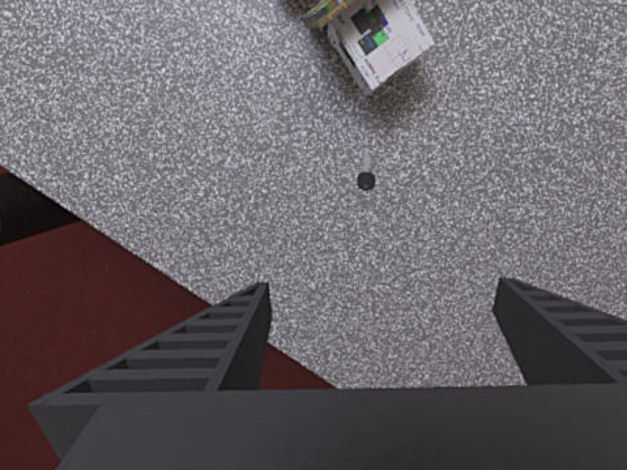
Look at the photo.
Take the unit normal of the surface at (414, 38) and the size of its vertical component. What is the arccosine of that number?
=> about 0°
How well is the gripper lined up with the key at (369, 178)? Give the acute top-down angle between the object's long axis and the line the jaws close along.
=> about 89°
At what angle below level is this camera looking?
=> about 75°
